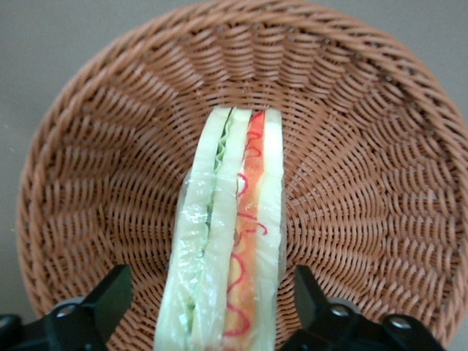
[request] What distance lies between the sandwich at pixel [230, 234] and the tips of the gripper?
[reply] It measures 42 millimetres.
